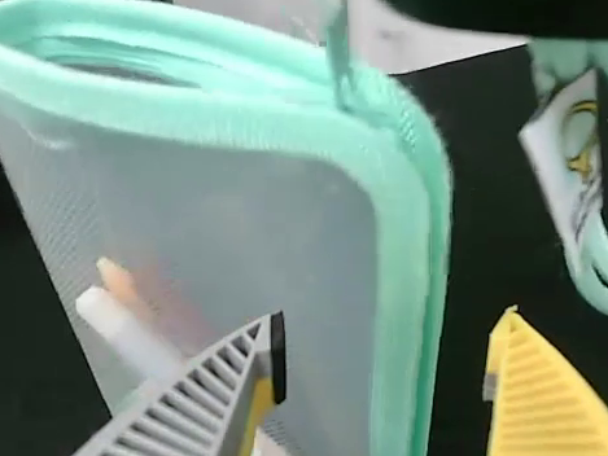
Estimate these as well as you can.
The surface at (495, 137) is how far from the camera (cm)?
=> 49.0 cm
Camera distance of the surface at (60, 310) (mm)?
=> 355 mm
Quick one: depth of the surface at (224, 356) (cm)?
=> 11.7 cm
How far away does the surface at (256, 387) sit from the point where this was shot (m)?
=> 0.112 m
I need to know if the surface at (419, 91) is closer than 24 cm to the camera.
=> No
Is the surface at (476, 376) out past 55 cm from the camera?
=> No
